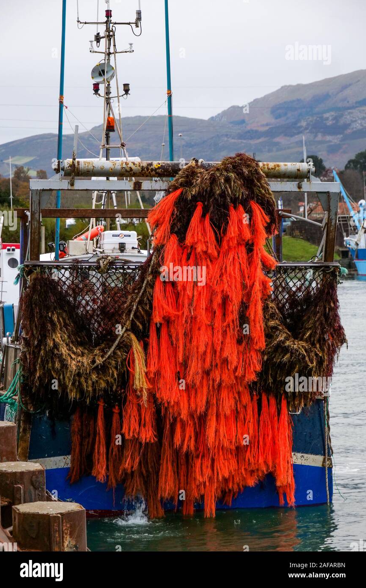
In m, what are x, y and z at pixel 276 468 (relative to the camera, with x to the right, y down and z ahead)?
(0.96, 1.80, 16.95)

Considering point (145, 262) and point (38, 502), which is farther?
point (145, 262)

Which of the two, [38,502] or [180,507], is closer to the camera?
[38,502]

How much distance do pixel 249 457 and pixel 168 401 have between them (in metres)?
1.11

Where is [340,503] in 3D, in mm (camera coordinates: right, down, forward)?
(1968, 2618, 20562)

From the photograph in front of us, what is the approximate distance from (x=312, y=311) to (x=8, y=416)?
168 inches

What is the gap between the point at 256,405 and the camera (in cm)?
1689

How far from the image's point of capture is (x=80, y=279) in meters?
16.8

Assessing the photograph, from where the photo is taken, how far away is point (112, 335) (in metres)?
16.8

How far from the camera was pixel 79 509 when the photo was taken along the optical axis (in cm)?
1211

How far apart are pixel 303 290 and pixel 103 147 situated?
29.8ft

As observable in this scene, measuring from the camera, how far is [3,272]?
55.9 meters

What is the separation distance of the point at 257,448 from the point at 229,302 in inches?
76.8

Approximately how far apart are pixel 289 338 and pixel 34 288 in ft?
8.52

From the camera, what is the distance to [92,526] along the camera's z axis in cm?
1731

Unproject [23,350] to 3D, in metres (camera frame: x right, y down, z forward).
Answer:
(-1.62, 0.57, 16.69)

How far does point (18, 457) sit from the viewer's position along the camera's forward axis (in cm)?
1672

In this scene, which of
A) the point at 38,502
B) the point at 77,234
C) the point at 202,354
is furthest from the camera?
the point at 77,234

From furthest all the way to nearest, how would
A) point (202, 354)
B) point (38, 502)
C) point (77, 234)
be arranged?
point (77, 234) → point (202, 354) → point (38, 502)

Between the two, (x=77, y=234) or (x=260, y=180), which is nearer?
(x=260, y=180)

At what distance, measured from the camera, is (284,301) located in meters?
17.4

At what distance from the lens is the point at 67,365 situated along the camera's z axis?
16.0m

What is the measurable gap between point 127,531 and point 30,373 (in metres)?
2.02
